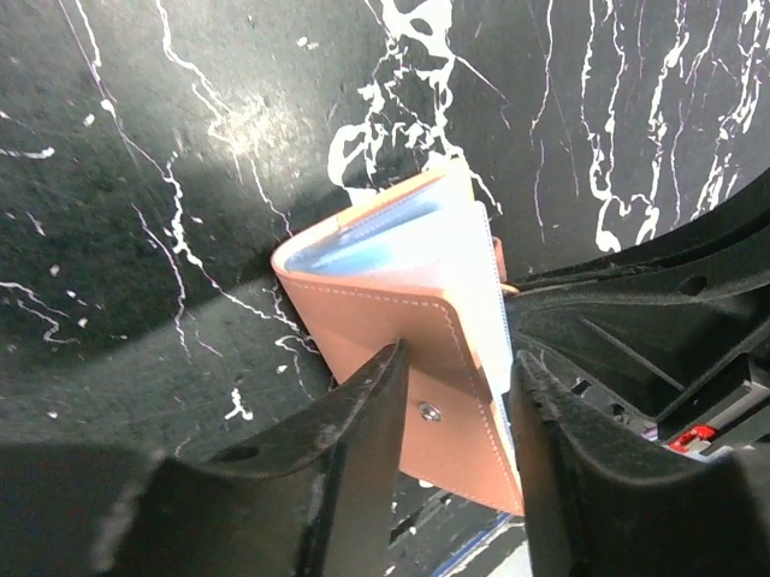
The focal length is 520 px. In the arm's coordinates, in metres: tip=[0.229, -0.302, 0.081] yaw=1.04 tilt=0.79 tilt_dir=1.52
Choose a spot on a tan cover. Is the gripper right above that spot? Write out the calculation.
Tan cover: at (361, 311)
Where the gripper would land: (455, 355)
Error right in the picture ≈ -0.012 m
Error up in the picture ≈ 0.005 m
Picture right, in the arm's axes = (cos(yaw), sin(yaw)) = (cos(1.04), sin(1.04)) = (0.506, 0.862)
Picture up, in the arm's axes = (-sin(yaw), cos(yaw)) = (-0.862, 0.506)
Move = error right × picture right + error up × picture up = -0.012 × (0.506, 0.862) + 0.005 × (-0.862, 0.506) = (-0.010, -0.008) m
New position = tip + move = (0.229, -0.302) + (-0.010, -0.008) = (0.219, -0.310) m
Distance to move = √((-0.010)² + (-0.008)²) = 0.013 m
Lined up (within 0.02 m)? 0.013 < 0.02, so yes
